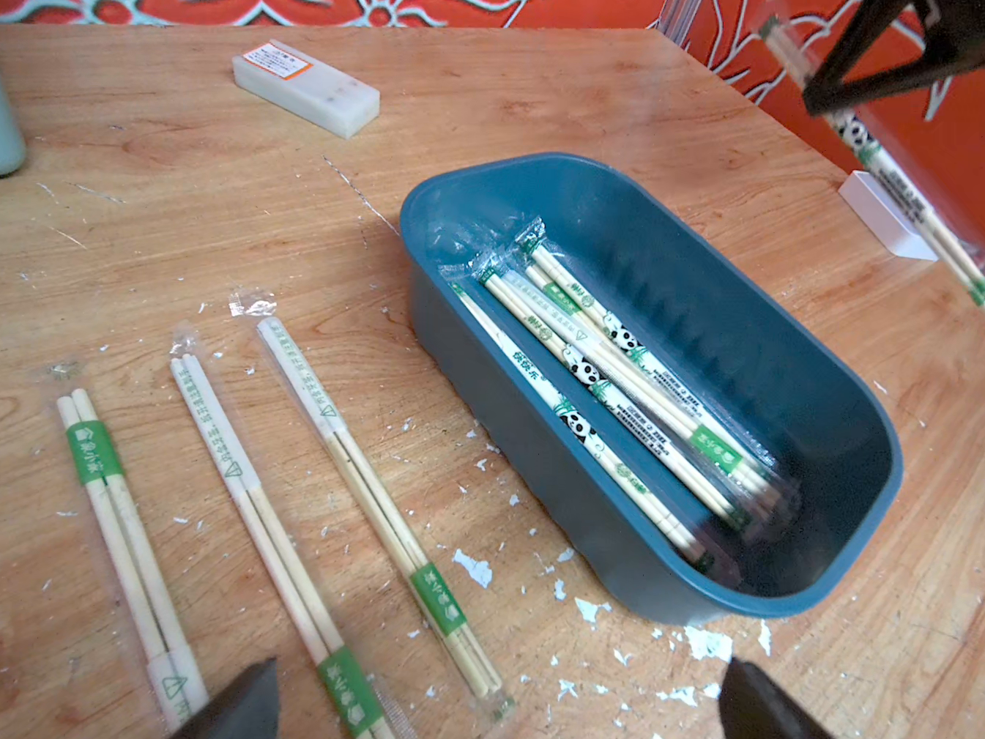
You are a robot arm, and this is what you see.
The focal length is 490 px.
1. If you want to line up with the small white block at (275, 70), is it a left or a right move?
left
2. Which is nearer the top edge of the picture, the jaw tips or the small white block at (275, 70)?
the small white block at (275, 70)
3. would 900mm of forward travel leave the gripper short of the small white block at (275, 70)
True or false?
false
